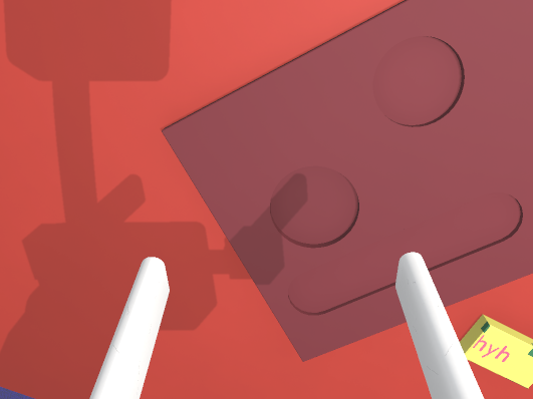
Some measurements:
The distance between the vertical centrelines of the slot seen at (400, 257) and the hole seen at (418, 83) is 4 in.
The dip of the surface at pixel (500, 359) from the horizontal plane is 0 deg.
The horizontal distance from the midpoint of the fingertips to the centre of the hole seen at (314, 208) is 1 in.
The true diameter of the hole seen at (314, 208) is 2 in.
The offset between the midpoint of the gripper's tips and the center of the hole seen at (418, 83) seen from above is 3 in.
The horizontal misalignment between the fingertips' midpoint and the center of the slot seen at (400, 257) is 4 in.
